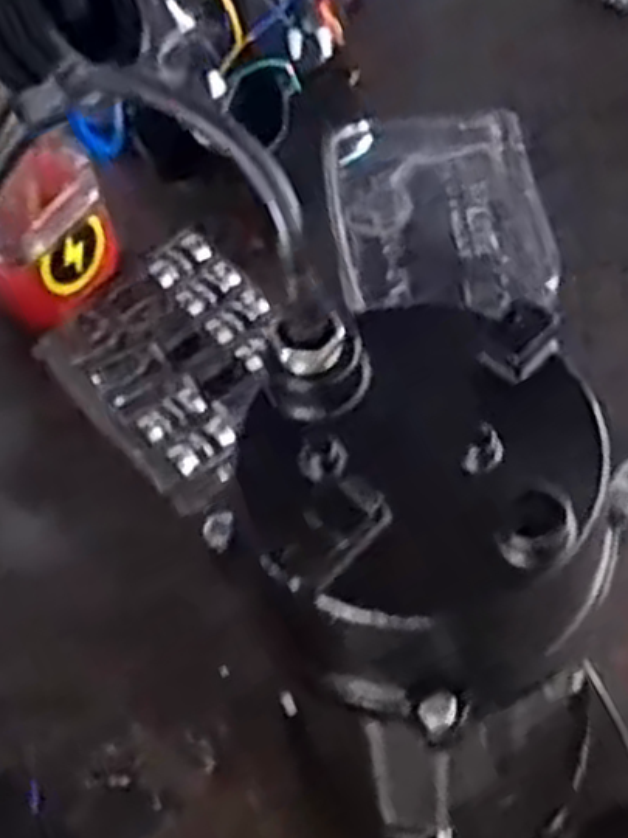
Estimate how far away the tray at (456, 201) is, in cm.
79.3
